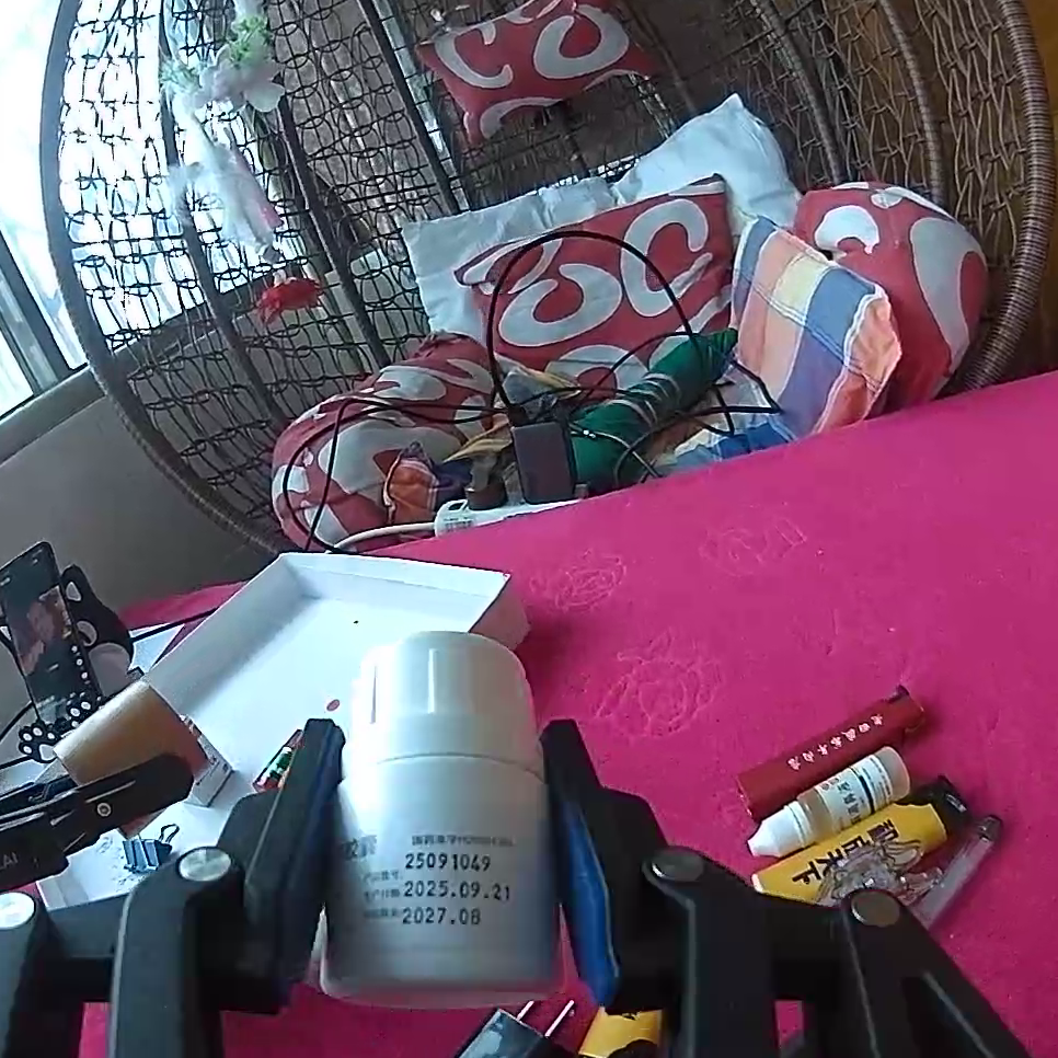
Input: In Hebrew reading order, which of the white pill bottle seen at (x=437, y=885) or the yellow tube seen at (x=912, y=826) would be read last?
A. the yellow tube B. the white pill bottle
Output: B.
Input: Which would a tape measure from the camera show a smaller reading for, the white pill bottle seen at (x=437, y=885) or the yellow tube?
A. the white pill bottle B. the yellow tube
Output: A.
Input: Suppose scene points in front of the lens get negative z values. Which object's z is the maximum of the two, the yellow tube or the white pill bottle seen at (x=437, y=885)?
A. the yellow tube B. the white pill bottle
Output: B.
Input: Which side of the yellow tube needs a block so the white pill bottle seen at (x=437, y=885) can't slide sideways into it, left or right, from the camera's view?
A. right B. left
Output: B.
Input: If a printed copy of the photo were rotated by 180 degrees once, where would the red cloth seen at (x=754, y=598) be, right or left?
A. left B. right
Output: A.
